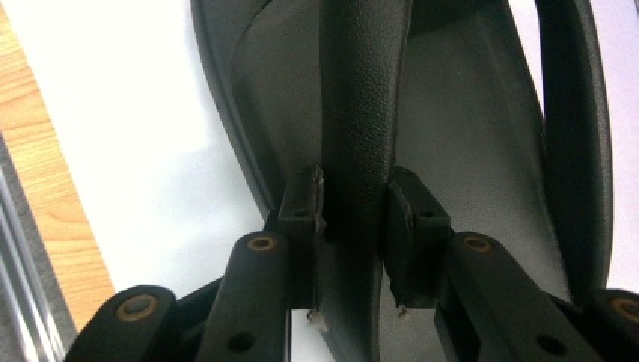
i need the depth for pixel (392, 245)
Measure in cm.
Approx. 8.8 centimetres
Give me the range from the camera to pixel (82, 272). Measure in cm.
Approx. 16.7 centimetres
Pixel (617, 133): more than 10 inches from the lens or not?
No
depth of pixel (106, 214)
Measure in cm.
Approx. 14.7 centimetres
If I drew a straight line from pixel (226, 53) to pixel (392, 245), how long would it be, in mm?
Approx. 93 millimetres
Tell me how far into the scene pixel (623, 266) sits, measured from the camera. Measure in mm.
Approx. 138 millimetres
